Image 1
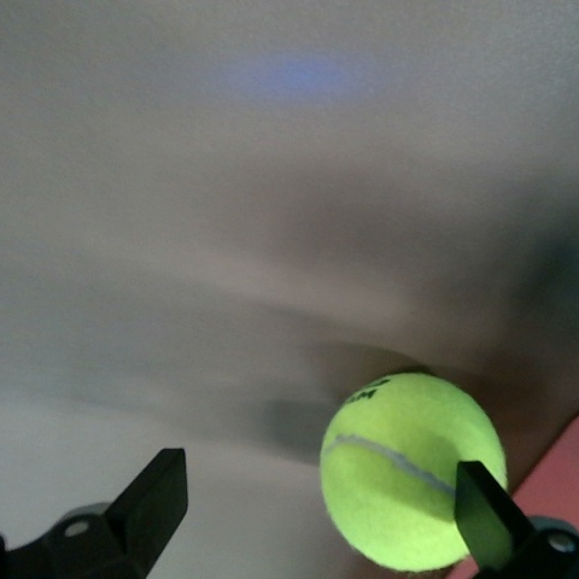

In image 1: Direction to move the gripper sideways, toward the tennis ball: right.
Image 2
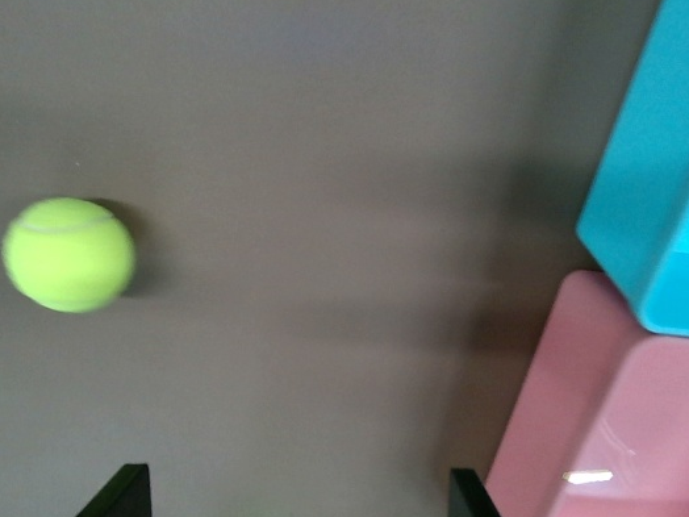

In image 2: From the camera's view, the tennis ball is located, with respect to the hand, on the left.
